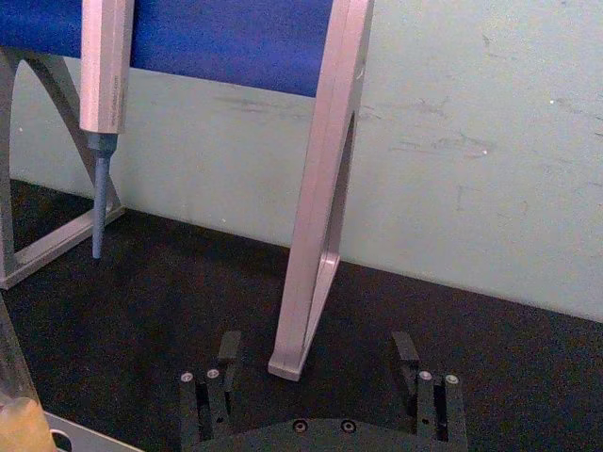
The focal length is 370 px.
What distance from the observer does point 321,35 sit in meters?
0.223

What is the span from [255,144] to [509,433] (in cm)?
34.1

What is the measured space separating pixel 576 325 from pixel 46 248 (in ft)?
1.811

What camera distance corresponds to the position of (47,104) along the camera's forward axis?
1.488ft

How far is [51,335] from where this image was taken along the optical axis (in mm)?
306

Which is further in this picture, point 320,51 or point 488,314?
point 488,314

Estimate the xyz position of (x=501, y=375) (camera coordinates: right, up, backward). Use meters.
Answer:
(0.173, -0.128, -0.314)

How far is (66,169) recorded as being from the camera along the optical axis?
49.5 cm

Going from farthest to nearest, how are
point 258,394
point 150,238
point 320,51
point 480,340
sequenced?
point 150,238, point 480,340, point 258,394, point 320,51

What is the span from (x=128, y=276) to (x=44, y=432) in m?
0.214

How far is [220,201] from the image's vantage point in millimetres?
448

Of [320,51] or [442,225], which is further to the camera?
[442,225]

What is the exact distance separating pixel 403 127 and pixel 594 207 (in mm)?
191

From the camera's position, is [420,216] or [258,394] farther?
[420,216]

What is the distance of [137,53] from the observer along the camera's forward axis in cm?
25.4

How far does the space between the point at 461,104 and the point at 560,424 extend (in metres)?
0.270

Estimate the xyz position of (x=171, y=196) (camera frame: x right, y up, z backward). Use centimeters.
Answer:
(-15.9, 3.7, -46.4)

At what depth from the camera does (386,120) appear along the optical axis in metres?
0.351

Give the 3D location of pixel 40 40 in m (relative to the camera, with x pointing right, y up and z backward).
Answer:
(-0.193, 0.139, -0.274)

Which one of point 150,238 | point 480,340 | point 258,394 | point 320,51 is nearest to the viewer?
point 320,51

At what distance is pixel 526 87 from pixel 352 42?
0.615 feet

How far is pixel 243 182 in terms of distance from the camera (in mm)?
428

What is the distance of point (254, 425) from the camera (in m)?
0.260
